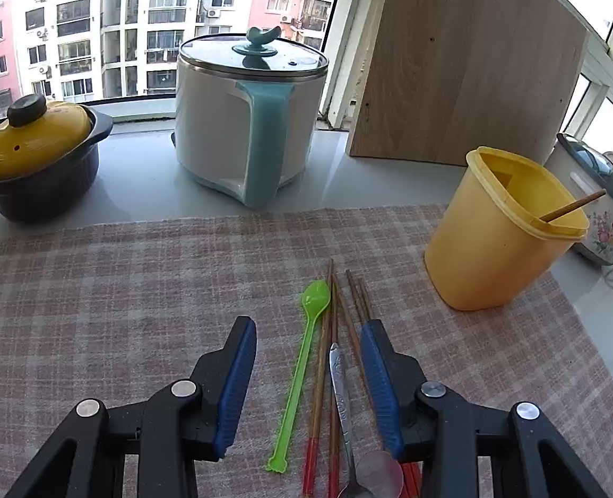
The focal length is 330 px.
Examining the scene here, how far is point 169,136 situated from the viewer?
422mm

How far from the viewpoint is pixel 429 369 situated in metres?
0.264

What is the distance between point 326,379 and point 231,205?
0.688ft

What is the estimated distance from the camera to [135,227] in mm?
299

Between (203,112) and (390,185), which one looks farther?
(390,185)

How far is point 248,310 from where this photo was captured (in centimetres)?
26.9

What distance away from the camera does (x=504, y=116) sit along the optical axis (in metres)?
0.501

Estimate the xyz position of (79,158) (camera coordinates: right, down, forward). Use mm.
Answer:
(-230, -91, 263)

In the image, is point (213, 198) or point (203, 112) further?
point (213, 198)

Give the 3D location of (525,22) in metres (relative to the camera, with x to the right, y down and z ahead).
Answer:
(0.387, -0.397, 0.371)

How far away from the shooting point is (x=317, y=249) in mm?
332

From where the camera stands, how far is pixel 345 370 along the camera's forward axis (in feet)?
0.818

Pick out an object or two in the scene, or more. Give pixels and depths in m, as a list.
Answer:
- metal spoon (351,445): 0.206 m
- green plastic spoon (303,366): 0.245 m
- yellow holder (497,249): 0.245 m
- checked cloth (93,291): 0.242 m

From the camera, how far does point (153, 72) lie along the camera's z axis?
1.366 ft

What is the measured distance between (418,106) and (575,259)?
0.396 metres

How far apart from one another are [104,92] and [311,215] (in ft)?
1.290

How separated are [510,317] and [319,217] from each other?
0.256 metres

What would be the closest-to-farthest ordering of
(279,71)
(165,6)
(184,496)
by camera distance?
(184,496)
(279,71)
(165,6)
